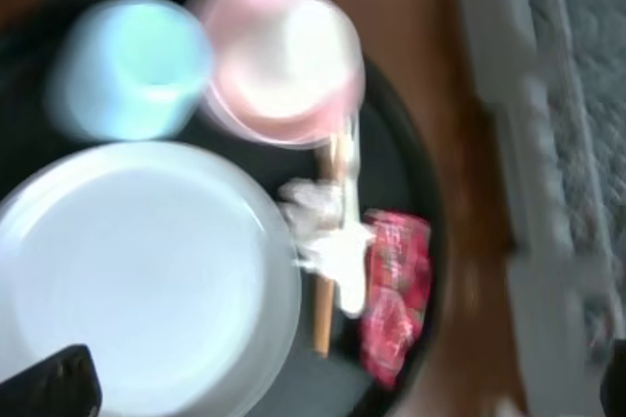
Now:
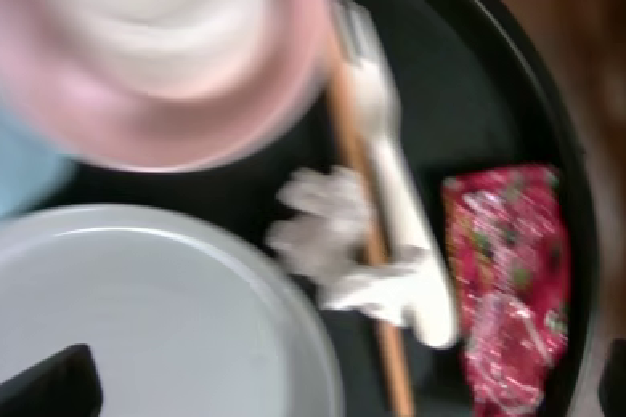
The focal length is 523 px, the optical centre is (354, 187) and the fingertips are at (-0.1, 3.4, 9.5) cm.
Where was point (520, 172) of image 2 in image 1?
[414, 221]
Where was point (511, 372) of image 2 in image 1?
[388, 340]
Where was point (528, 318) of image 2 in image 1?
[403, 309]
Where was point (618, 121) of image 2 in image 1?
[462, 219]
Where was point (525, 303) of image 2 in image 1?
[403, 300]
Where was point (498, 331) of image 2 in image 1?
[385, 311]
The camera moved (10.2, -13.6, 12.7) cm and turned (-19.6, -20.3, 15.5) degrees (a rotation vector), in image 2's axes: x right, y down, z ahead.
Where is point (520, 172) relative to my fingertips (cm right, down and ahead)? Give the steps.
Same point in image 1: (414, 221)
Lens distortion: small
Without the rotation = (414, 221) rotated by (19.6, 20.3, -15.5) degrees = (608, -17)
Disparity in y = -17 - 172 = -189 px
Pixels from centre = -17 - 187 = -204 px
Depth = (focal length * move down - pixels from centre * move ahead) / disparity = (523 * (-13.6) - (-204) * 12.7) / (-189) = (-7112.8 - (-2590.8)) / (-189) = -4522 / (-189) = 23.9 cm
Right of the camera = (x - centre x) * depth / focal length = (520 - 354) * 23.9 / 523 = 7.6 cm
Down from the camera = (y - centre y) * depth / focal length = (172 - 187) * 23.9 / 523 = -0.7 cm
From the fingertips = (right, down, depth) - fingertips = (7.6, -0.7, 23.9) - (-0.1, 3.4, 9.5) = (7.7, -4.1, 14.4) cm
Between the fingers? no
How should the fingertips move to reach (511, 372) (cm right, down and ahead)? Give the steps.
Same point in image 1: (388, 340)
Lens distortion: small
Without the rotation = (388, 340) rotated by (19.6, 20.3, -15.5) degrees = (600, 121)
Disparity in y = 121 - 372 = -251 px
Pixels from centre = 121 - 187 = -66 px
Depth = (focal length * move down - pixels from centre * move ahead) / disparity = (523 * (-13.6) - (-66) * 12.7) / (-251) = (-7112.8 - (-838.2)) / (-251) = -6274.6 / (-251) = 25.0 cm
Right of the camera = (x - centre x) * depth / focal length = (511 - 354) * 25.0 / 523 = 7.5 cm
Down from the camera = (y - centre y) * depth / focal length = (372 - 187) * 25.0 / 523 = 8.8 cm
From the fingertips = (right, down, depth) - fingertips = (7.5, 8.8, 25.0) - (-0.1, 3.4, 9.5) = (7.6, 5.4, 15.5) cm
Between the fingers? no
